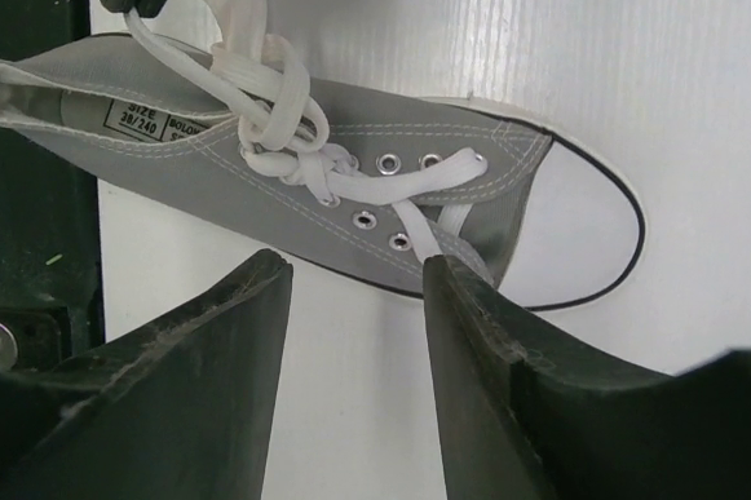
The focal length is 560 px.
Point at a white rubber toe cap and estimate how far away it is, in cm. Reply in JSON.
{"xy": [582, 233], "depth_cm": 20.9}
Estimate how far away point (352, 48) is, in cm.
24.5
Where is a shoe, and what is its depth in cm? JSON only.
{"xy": [369, 178], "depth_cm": 19.1}
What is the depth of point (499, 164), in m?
0.207
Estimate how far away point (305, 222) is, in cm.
21.1
